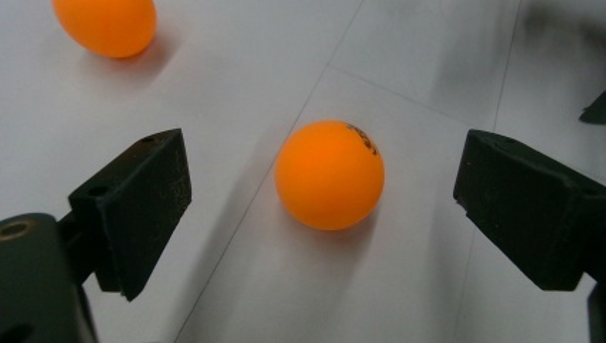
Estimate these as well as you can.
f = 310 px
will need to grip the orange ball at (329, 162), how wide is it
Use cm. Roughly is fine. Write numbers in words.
four centimetres
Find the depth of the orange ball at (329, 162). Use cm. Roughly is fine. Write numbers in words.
ten centimetres
